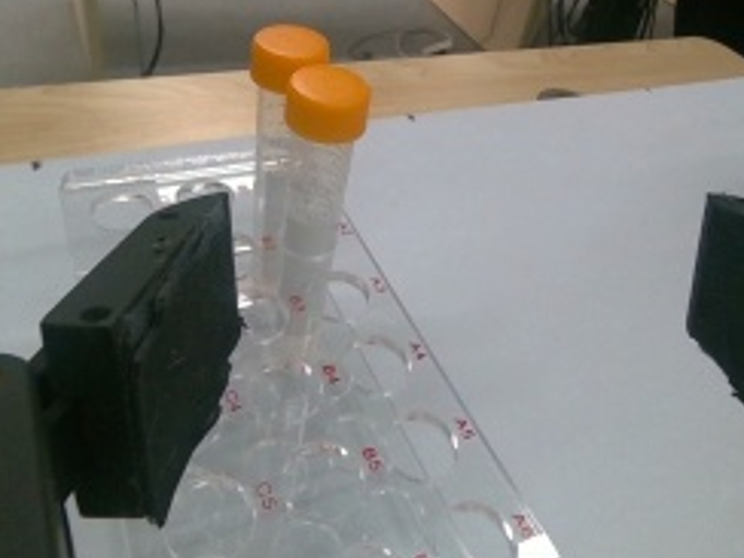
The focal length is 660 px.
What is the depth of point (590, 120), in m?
0.428
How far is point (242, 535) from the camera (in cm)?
12.9
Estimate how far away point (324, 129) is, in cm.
15.9
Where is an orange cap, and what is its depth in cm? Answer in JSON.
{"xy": [327, 111], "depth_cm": 15.7}
